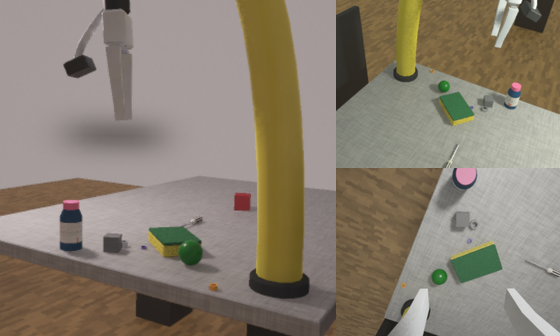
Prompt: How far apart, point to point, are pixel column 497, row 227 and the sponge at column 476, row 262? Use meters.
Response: 0.097

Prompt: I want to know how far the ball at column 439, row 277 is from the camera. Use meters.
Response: 0.338

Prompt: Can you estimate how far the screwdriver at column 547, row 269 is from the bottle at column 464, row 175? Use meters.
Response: 0.329

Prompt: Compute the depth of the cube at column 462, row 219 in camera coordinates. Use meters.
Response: 0.289

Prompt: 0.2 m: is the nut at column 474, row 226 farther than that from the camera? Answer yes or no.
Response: yes

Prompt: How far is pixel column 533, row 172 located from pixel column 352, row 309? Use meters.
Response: 1.932

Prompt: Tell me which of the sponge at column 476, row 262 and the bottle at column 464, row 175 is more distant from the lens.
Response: sponge

